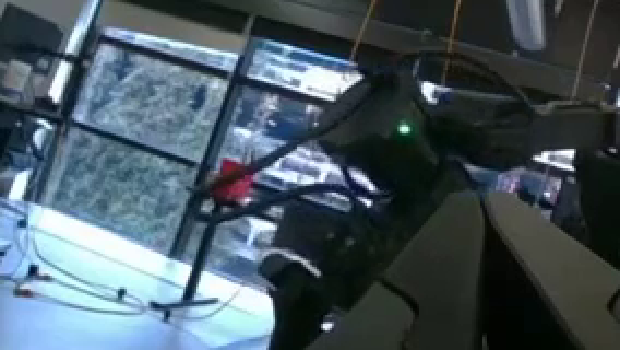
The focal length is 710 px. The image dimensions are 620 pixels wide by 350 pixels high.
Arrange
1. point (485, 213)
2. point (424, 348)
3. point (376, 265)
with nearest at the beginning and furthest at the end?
point (424, 348) → point (485, 213) → point (376, 265)

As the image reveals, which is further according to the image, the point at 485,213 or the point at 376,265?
the point at 376,265

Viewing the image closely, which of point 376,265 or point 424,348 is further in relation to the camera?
point 376,265

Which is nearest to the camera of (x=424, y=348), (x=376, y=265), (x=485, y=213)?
(x=424, y=348)

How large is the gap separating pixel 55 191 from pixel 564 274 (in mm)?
5856

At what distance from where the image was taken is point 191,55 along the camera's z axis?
5.460m

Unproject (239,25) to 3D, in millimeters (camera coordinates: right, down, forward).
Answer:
(-519, -1127, 5382)

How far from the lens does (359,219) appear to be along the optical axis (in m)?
0.459

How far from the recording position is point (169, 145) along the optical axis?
5.394 meters

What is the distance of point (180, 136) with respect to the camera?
211.85 inches

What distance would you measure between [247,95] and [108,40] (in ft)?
4.126

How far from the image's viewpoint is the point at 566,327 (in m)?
0.065

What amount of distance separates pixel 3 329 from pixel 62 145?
2.306 m

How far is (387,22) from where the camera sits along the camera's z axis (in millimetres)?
5037

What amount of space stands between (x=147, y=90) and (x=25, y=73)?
1.631 meters

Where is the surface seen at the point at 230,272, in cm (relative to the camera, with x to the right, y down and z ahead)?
(-52.0, 65.4, 508.7)

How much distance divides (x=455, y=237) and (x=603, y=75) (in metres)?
4.862

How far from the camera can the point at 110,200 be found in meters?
5.467

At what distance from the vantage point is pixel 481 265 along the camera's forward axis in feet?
0.262

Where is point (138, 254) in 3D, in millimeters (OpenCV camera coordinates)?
(-1177, 546, 5318)

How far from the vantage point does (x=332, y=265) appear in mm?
482

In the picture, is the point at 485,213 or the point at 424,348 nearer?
the point at 424,348

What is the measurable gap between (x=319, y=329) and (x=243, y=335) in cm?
419.5
